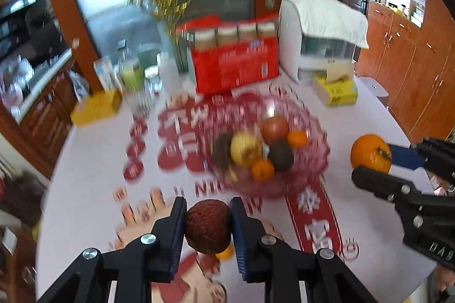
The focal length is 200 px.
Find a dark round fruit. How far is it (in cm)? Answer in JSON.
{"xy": [280, 155], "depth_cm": 35.8}
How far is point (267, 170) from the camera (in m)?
0.343
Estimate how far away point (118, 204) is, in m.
0.400
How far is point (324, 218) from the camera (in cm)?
31.9
